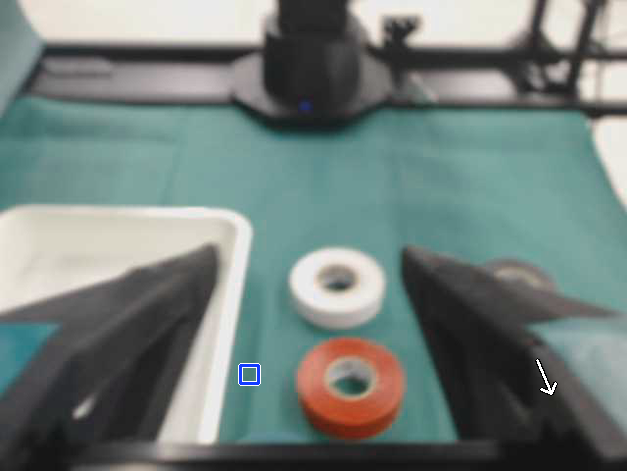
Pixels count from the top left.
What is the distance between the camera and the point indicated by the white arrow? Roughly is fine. About 4 inches.
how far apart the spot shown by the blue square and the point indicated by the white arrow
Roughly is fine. About 15 inches.
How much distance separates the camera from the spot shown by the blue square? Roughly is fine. About 18 inches.
